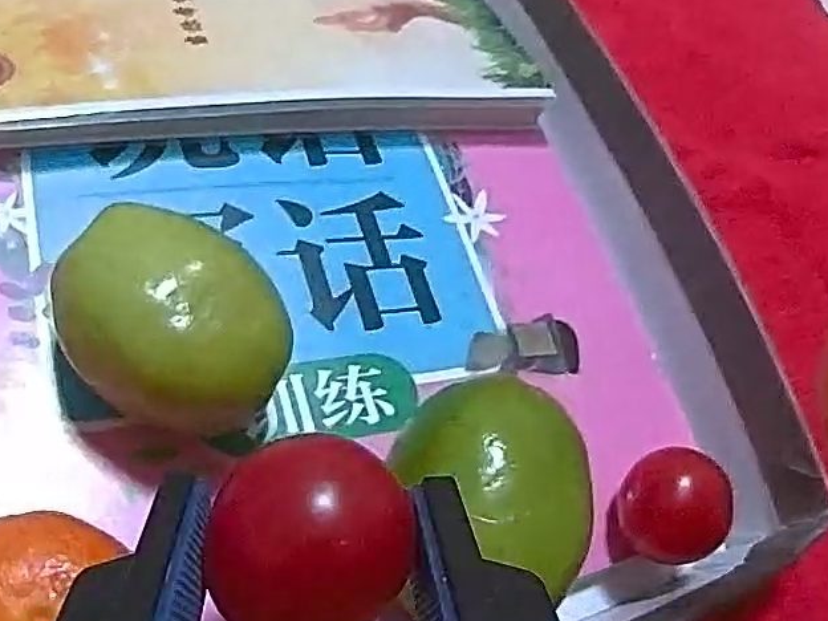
(1) Is the green fruit @ 167,316 narrow enough for the fingers, given they open to 0.024 meters?
Solution: no
(2) Getting the orange @ 4,580 to the red fruit @ 307,526 means moving it which way on screen, right or left?
Solution: right
(3) In the wrist camera's frame, what's the left/right, up/down and forward/back translation from the green fruit @ 167,316 to the red fruit @ 307,526?
Solution: 0.026 meters right, 0.026 meters down, 0.043 meters back
(4) Considering only the vertical axis of the image, is the green fruit @ 167,316 down or up from the orange @ 4,580?
Solution: up
